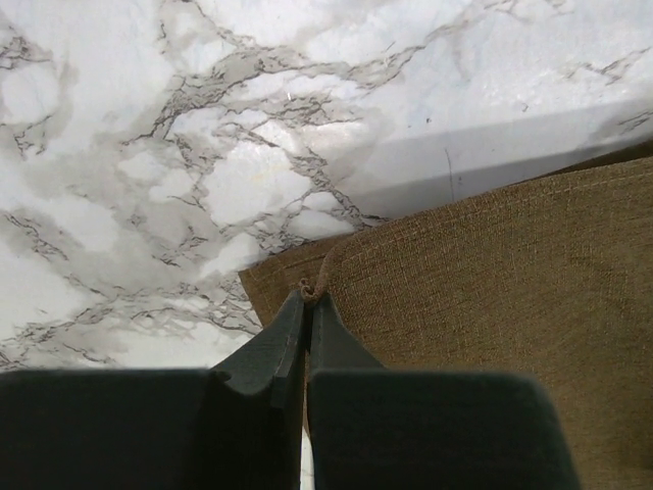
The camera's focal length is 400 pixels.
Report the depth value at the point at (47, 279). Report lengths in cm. 24.5 centimetres.
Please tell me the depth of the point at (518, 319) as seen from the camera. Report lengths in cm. 21.4 centimetres.
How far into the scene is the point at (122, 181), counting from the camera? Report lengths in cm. 21.9 centimetres.
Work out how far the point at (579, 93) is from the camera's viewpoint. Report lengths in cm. 18.0 centimetres.
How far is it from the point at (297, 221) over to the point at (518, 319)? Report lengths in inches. 5.1 inches.
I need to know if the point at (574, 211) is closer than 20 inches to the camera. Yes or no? Yes.
